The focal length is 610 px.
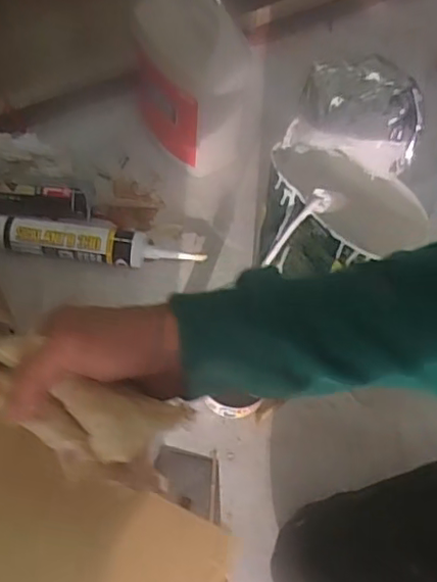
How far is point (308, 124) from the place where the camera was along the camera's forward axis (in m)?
0.725

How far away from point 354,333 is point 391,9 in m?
1.007

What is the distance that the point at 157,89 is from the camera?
88.1 cm

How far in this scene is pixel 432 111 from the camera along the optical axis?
1.092 m

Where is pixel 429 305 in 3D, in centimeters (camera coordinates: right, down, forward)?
(11.5, 1.1, 36.0)

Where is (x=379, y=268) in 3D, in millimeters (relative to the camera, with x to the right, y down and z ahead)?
(92, -11, 380)

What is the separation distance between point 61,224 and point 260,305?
1.888 feet

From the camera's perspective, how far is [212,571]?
14.62 inches

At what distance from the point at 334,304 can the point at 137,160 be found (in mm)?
697

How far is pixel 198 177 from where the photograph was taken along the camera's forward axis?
988mm

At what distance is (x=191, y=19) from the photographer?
0.813 metres

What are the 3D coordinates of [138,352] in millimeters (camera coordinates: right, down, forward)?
(-46, 36, 342)

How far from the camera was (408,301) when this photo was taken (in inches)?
14.26

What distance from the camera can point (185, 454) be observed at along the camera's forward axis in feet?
2.494

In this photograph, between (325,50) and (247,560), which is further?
(325,50)

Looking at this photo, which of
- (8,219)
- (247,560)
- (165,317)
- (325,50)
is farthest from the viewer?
(325,50)

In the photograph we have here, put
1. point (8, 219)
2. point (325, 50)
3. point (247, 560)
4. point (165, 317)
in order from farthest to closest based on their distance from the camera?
point (325, 50), point (8, 219), point (247, 560), point (165, 317)

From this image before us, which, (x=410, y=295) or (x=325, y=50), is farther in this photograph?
(x=325, y=50)

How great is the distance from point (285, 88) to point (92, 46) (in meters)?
0.968

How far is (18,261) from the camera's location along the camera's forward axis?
0.869 m

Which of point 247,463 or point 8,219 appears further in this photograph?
point 8,219

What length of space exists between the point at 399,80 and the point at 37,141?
0.511 metres

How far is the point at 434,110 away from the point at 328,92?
0.438m
